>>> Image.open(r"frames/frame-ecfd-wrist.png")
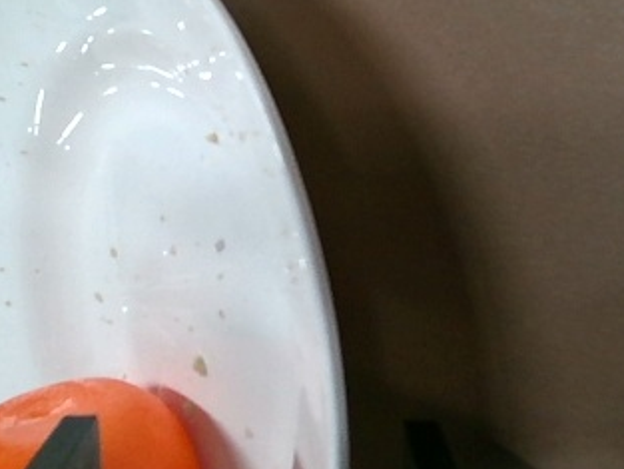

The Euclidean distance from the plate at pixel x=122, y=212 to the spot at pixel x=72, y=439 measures 10.6 centimetres.
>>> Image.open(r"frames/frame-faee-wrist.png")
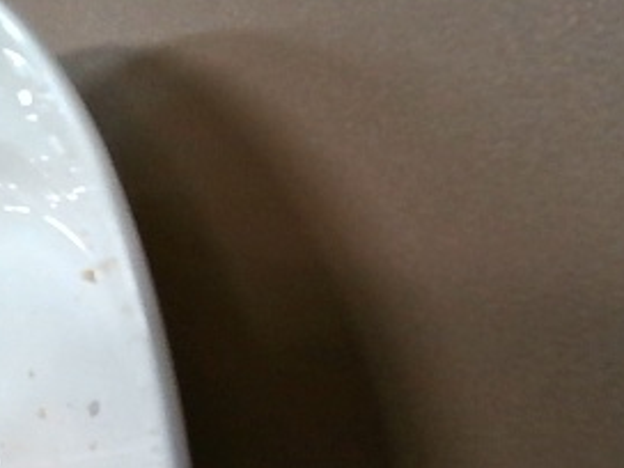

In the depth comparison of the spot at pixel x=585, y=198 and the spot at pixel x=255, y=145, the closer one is the spot at pixel x=585, y=198.
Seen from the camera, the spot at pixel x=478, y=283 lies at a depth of 12.8 centimetres.
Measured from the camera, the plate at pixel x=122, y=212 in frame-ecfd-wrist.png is 24.1 centimetres away.
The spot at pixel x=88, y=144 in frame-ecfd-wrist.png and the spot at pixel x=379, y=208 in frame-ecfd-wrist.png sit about 12.4 centimetres from each other.
